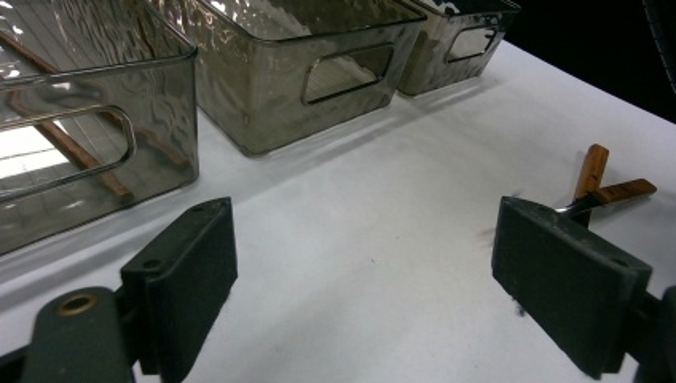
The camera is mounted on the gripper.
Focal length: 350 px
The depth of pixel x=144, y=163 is 16.2 centimeters.
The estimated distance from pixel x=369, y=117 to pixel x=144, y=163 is 17.6 centimeters.
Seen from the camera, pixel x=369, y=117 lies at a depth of 28.5 centimeters.
